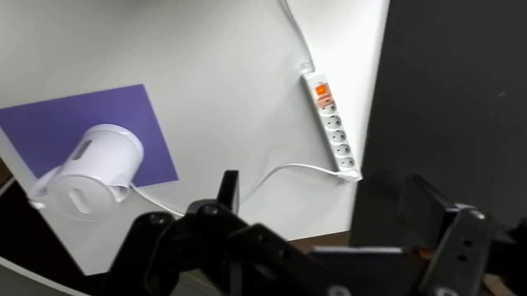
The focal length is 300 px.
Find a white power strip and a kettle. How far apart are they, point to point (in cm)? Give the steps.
White power strip: pixel (335, 134), depth ≈ 73.5 cm
Kettle: pixel (102, 160), depth ≈ 58.0 cm
Offset across the image ≈ 48.6 cm
Depth offset = 73.5 - 58.0 = 15.5 cm
Total distance = √(offset across the image² + depth offset²) = √(48.6² + 15.5²) = 51.0 cm
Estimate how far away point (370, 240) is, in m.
0.997
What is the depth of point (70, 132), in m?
0.678
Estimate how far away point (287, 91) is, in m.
0.695
